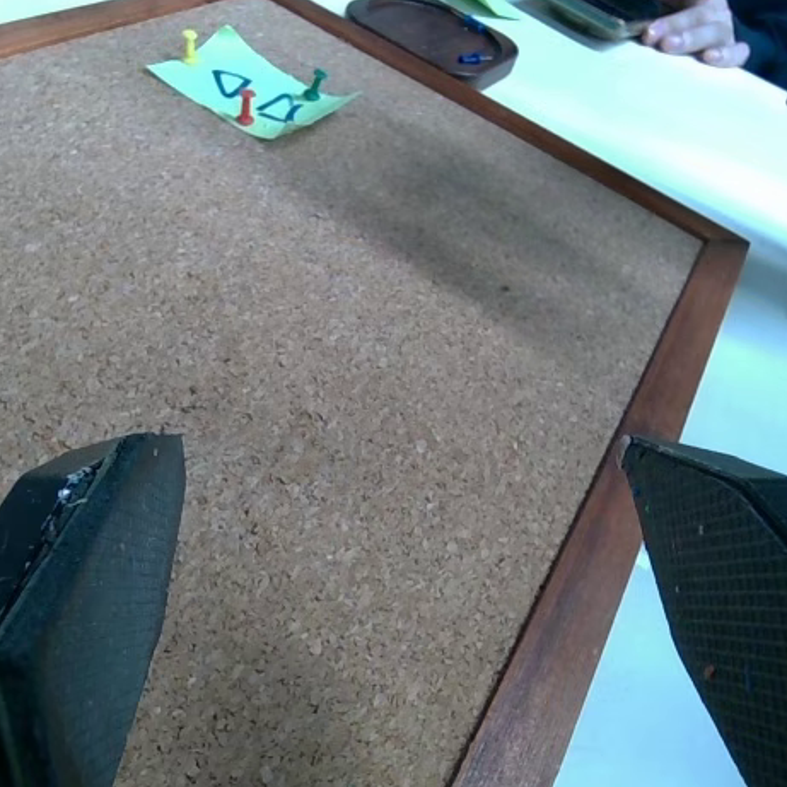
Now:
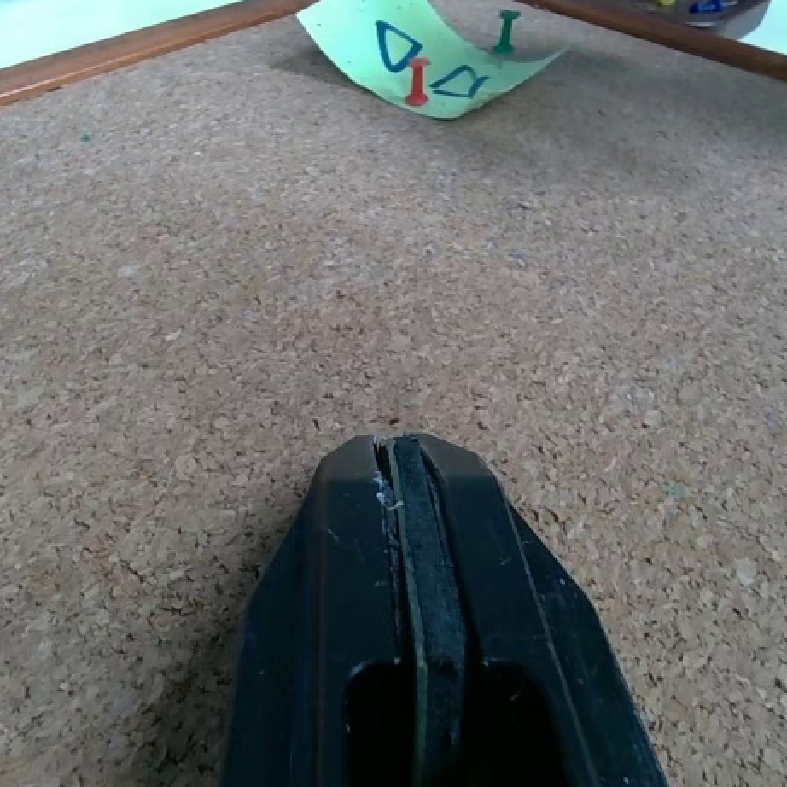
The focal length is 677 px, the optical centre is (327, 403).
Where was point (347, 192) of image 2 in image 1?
[192, 195]
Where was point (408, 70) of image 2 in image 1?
[239, 98]
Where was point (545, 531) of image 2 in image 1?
[314, 425]
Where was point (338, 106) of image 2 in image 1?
[184, 119]
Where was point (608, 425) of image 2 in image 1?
[357, 366]
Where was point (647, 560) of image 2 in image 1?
[370, 441]
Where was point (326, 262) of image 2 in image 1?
[179, 249]
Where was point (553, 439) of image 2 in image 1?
[324, 373]
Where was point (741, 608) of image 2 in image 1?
[416, 465]
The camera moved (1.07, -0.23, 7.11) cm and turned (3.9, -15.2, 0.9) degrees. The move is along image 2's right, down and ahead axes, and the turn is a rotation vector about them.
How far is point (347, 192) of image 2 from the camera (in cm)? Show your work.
Match in image 1: (192, 195)
Lens distortion: small
Corrected for the turn = (192, 195) rotated by (-3.9, 15.2, -0.9) degrees = (371, 248)
Parallax in y = 248 - 192 = 56 px
Pixels from centre = 248 - 403 = -155 px
Depth = (focal length × move down - pixels from centre × move ahead) / parallax = (677 × (-0.23) - (-155) × 7.11) / 56 = (-155.71 - (-1102.05)) / 56 = 946.34 / 56 = 16.9 cm
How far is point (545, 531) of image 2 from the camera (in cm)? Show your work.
Match in image 1: (314, 425)
Lens distortion: small
Corrected for the turn = (314, 425) rotated by (-3.9, 15.2, -0.9) degrees = (498, 472)
Parallax in y = 472 - 531 = -59 px
Pixels from centre = 472 - 403 = 69 px
Depth = (focal length × move down - pixels from centre × move ahead) / parallax = (677 × (-0.23) - 69 × 7.11) / (-59) = (-155.71 - 490.59) / (-59) = -646.3 / (-59) = 11.0 cm
